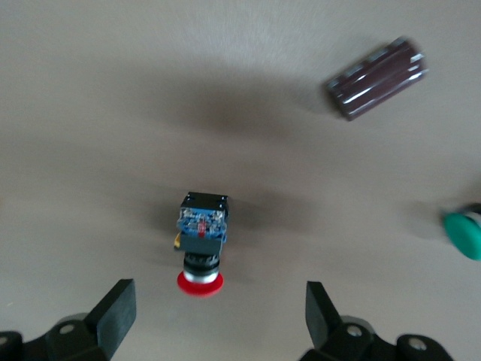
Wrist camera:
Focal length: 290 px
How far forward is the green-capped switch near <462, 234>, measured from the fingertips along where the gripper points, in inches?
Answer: 2.3 inches
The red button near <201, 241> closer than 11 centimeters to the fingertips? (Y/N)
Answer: Y
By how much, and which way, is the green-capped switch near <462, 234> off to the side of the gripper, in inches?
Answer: 7.1 inches right
